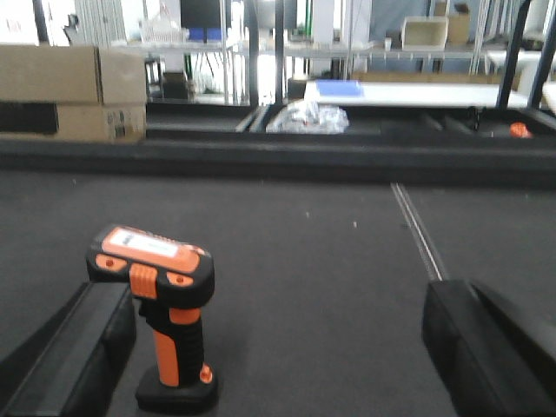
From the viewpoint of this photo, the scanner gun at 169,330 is 39 cm away.
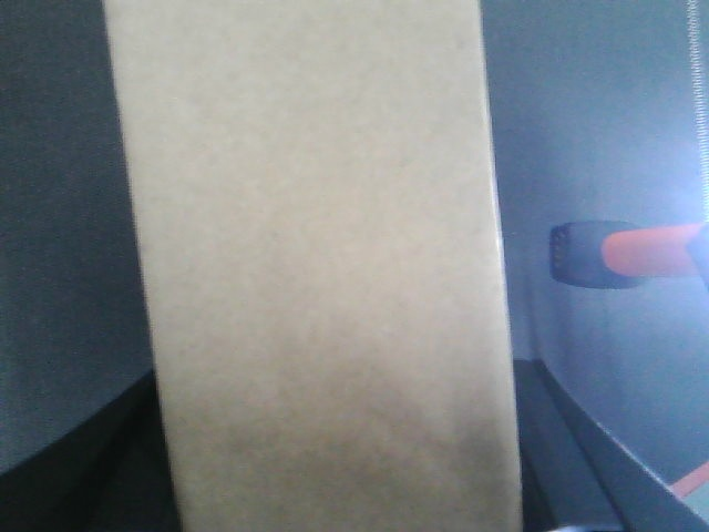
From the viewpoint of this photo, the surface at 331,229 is 7 cm away.
